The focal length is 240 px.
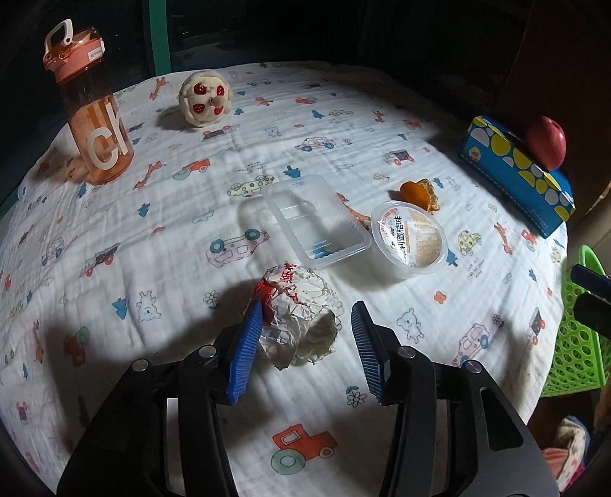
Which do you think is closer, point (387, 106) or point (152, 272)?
point (152, 272)

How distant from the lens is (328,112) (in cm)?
34.5

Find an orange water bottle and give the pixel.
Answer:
(96,126)

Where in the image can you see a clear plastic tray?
(313,218)

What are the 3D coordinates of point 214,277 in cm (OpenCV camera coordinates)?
(-7.3, 2.3, 17.2)

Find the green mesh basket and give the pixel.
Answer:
[577,344]

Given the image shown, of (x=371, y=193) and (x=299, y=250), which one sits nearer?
(x=299, y=250)

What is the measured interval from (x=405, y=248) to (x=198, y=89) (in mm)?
318

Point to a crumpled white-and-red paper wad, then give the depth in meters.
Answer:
(302, 317), 0.114 meters

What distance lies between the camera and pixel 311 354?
0.121m

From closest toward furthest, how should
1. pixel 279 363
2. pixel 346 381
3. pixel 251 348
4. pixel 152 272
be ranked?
pixel 251 348 → pixel 279 363 → pixel 346 381 → pixel 152 272

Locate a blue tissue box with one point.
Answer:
(516, 172)

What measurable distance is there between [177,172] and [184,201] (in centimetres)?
5.5

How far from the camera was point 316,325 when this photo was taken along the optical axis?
11.7cm

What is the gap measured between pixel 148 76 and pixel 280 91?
0.943ft

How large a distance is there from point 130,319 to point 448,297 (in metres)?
0.269

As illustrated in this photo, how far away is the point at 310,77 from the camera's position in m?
0.452

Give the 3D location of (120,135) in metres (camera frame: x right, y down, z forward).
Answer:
(-0.236, -0.140, 0.200)

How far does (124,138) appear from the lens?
214mm

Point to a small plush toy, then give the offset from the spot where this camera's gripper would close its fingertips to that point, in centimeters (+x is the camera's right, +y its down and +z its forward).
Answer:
(204,98), offset (-13.9, -23.6, 11.9)

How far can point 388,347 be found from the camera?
7.7cm

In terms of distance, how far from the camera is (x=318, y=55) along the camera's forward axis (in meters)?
0.507

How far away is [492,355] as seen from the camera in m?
0.147
